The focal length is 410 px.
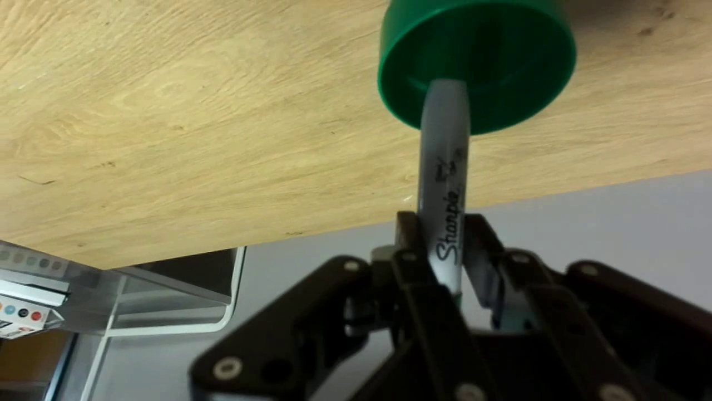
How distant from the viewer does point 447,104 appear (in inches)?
6.26

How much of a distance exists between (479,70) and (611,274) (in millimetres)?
107

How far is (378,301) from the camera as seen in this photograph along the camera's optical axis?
12.0 cm

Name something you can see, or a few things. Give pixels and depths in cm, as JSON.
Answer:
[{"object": "marker", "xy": [444, 167], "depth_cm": 15.6}]

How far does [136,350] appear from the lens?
4.369 ft

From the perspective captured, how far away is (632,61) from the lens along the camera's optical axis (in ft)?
0.89

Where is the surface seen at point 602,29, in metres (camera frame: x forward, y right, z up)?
(0.251, 0.149, 0.106)

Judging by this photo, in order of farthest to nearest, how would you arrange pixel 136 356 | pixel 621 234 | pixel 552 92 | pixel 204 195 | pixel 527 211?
pixel 136 356 → pixel 527 211 → pixel 621 234 → pixel 204 195 → pixel 552 92

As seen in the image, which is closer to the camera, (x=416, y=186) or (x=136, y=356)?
(x=416, y=186)

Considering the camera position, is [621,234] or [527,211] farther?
[527,211]

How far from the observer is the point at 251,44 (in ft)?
0.92

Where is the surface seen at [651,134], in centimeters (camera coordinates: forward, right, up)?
(33.8, 24.1, 5.5)

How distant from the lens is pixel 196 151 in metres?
0.40

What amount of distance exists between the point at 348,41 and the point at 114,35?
0.16 metres

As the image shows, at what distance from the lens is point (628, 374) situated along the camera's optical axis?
0.241 feet

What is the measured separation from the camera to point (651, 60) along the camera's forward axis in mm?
270

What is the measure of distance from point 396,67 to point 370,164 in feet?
0.78

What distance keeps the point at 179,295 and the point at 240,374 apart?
133.9cm
